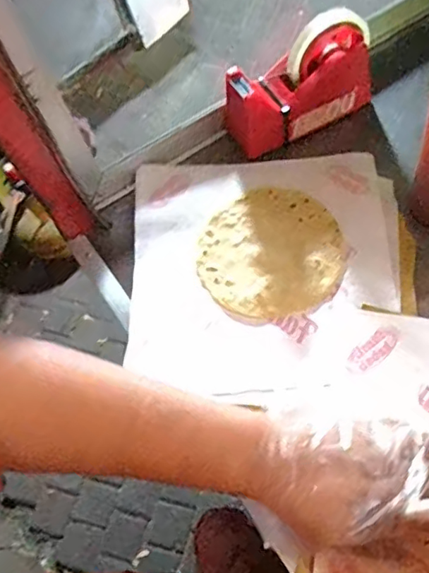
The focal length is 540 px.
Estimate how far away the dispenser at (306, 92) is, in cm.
56.4
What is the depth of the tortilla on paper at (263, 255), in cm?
53.7
